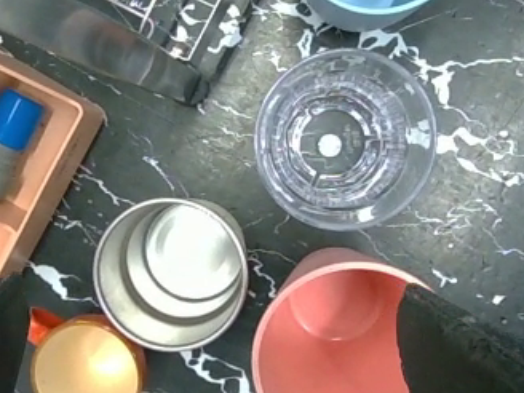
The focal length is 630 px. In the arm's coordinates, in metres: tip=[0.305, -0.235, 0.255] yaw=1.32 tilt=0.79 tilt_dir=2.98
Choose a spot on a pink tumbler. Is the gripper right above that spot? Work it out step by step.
Pink tumbler: at (331, 387)
Going straight down, the gripper lands at: (248, 213)
Gap right in the image ≈ 0.046 m
Gap up in the image ≈ -0.084 m
Image right, in the arm's axes = (cos(yaw), sin(yaw)) = (cos(1.32), sin(1.32)) = (0.248, 0.969)
Image up, in the arm's axes = (-sin(yaw), cos(yaw)) = (-0.969, 0.248)
Move = gap right × image right + gap up × image up = 0.046 × (0.248, 0.969) + (-0.084) × (-0.969, 0.248) = (0.093, 0.024) m
Target = tip + move = (0.305, -0.235) + (0.093, 0.024) = (0.398, -0.211) m
Length of the move = √(0.093² + 0.024²) = 0.096 m
Lined up (within 0.02 m)? 0.096 ≥ 0.02, so no
